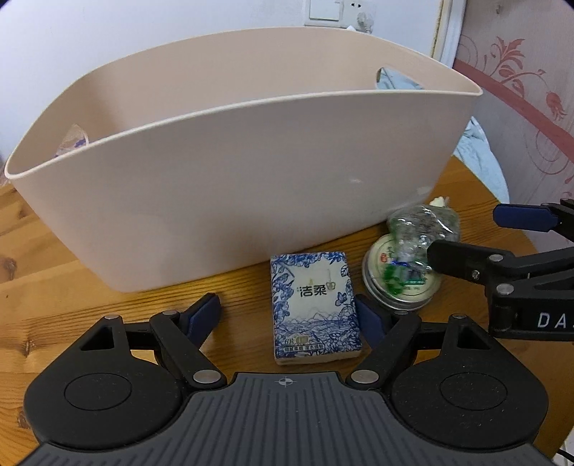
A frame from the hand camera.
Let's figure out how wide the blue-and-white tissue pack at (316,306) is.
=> approximately 0.042 m
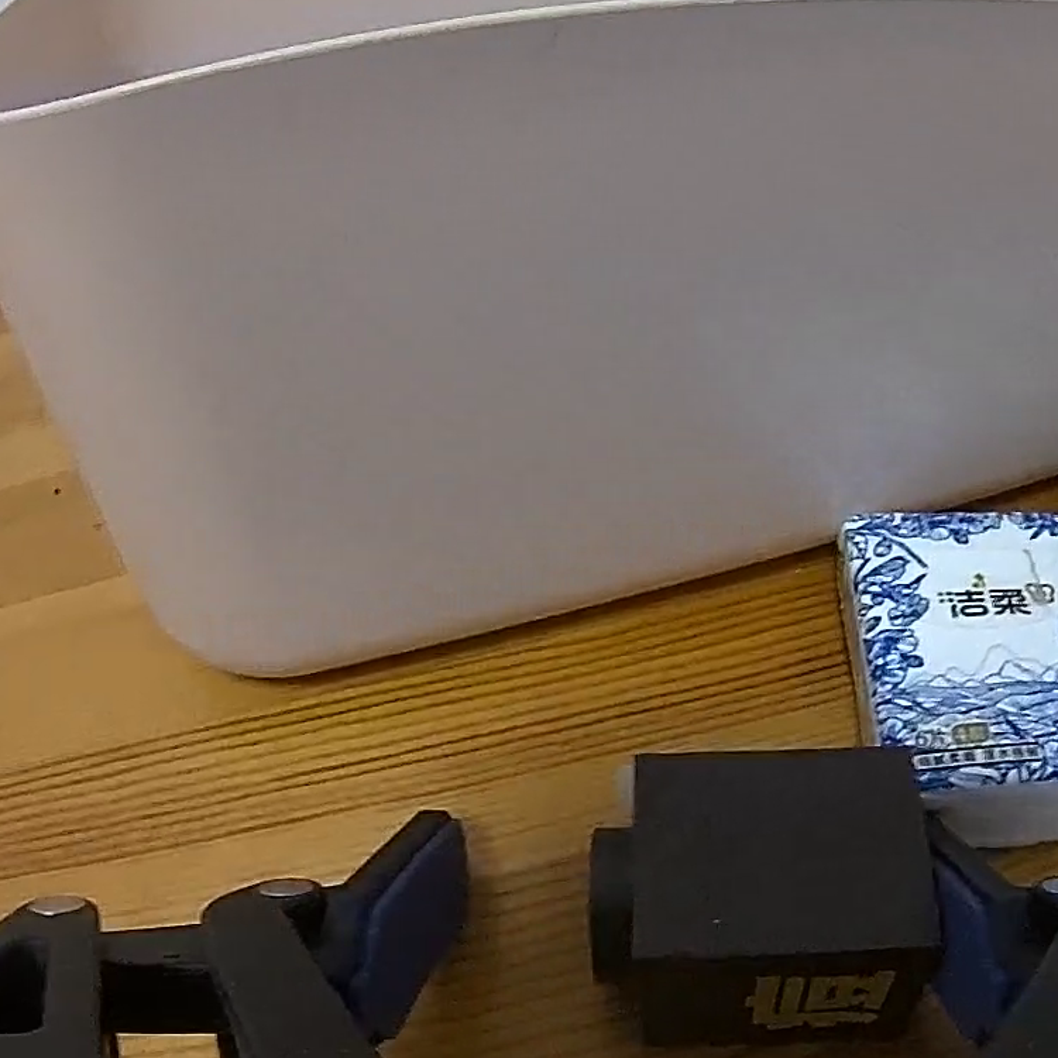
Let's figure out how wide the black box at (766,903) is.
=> approximately 0.043 m
